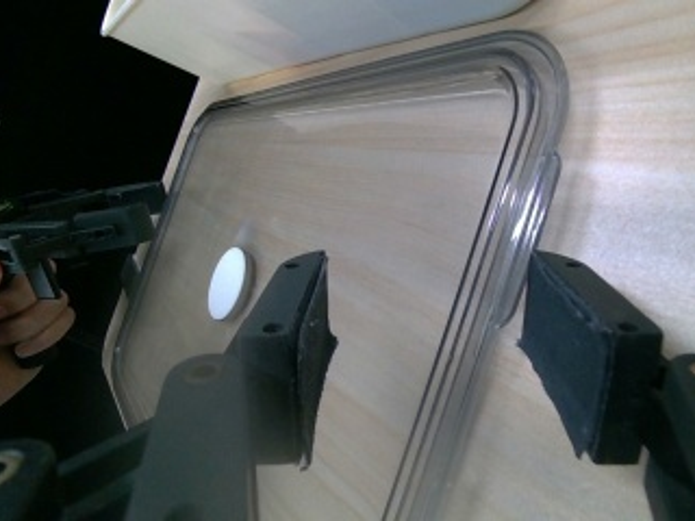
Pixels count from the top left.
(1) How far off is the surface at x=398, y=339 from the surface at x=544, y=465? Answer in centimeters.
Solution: 5.4 centimeters or so.
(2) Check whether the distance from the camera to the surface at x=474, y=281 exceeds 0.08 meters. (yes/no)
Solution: Yes.
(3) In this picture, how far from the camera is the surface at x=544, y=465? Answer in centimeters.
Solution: I'd say 9.7 centimeters.
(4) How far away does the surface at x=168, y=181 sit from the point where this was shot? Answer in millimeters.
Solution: It's about 383 millimeters away.
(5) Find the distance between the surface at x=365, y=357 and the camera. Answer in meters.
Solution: About 0.148 meters from the camera.
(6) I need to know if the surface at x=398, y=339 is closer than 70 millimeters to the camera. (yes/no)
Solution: No.
